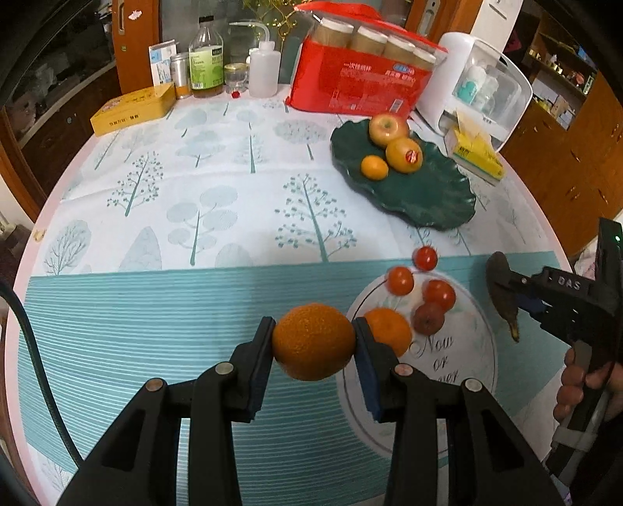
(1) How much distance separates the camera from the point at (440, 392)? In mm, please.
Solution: 66 mm.
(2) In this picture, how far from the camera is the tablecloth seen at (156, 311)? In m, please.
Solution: 0.178 m.
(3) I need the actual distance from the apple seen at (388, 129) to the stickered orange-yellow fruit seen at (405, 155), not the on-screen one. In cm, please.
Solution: 6.5 cm.
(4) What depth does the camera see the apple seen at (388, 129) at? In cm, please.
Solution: 31.1 cm.
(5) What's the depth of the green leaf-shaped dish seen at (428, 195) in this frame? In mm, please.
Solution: 311 mm.
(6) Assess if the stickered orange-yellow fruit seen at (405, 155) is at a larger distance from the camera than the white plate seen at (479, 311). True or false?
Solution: True.
